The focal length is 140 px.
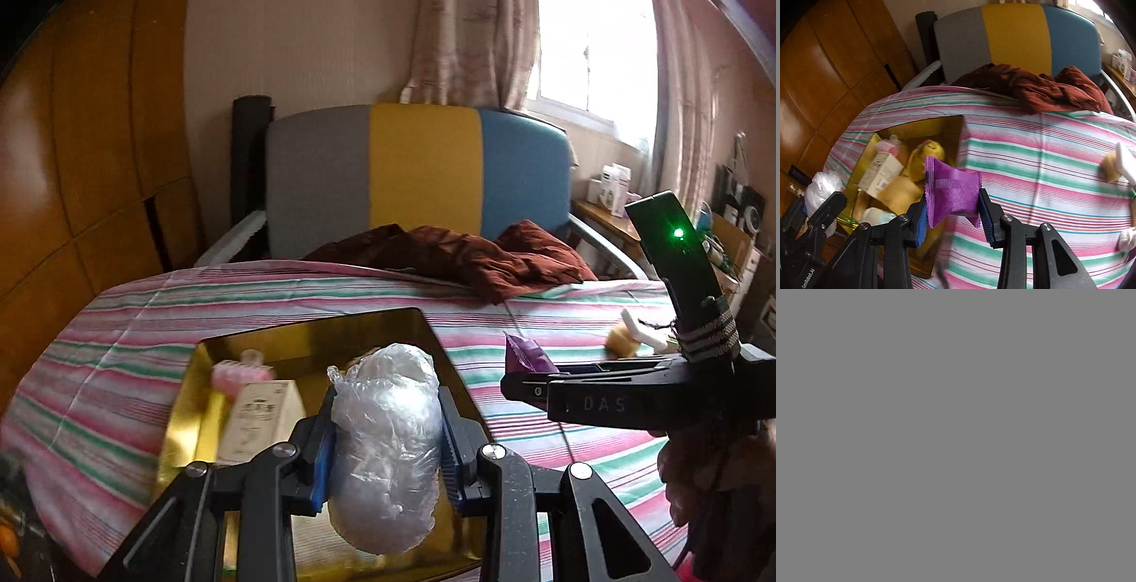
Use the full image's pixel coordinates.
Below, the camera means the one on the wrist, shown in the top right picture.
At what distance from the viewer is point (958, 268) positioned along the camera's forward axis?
15.1cm

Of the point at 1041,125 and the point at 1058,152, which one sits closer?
the point at 1058,152

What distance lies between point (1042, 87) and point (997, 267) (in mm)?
368

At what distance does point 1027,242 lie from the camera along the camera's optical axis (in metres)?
0.06

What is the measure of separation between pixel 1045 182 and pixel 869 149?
425 mm

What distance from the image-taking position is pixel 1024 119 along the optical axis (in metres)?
0.28

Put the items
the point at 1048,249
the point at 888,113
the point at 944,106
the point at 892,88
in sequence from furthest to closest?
1. the point at 892,88
2. the point at 888,113
3. the point at 944,106
4. the point at 1048,249

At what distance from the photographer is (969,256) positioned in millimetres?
159

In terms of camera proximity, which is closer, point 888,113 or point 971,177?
point 971,177

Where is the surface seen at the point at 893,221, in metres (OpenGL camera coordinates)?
(-0.038, -0.041, -0.071)

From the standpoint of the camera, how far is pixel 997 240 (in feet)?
0.20

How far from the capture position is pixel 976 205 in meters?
0.10

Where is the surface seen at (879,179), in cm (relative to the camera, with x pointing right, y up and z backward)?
(-15.1, -4.8, -24.4)

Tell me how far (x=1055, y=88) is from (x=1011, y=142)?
7.86 inches

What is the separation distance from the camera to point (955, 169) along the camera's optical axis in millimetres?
107

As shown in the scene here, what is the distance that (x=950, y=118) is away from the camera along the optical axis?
0.27m

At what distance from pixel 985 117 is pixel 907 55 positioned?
4.393 feet
